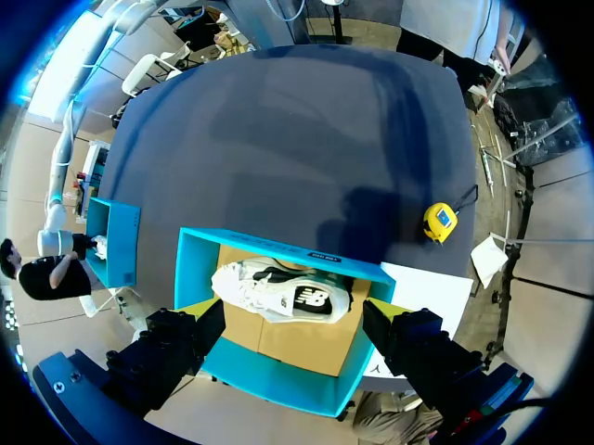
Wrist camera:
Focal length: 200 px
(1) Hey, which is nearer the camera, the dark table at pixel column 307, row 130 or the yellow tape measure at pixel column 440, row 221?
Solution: The yellow tape measure
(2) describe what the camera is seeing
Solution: A fisheye view of a workspace with a dark table, two black grippers around a blue box holding a white and black sneaker, and a yellow tape measure off to the right.
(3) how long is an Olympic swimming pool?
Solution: 50 meters
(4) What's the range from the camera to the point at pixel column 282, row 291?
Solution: 312 millimeters
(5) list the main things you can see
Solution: dark table, blue boxes, sneaker, tape measure, grippers, white paper
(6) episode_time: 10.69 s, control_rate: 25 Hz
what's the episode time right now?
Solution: 10.69 s
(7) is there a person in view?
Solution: yes
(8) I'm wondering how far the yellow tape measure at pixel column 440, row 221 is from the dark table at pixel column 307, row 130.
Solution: 349 millimeters
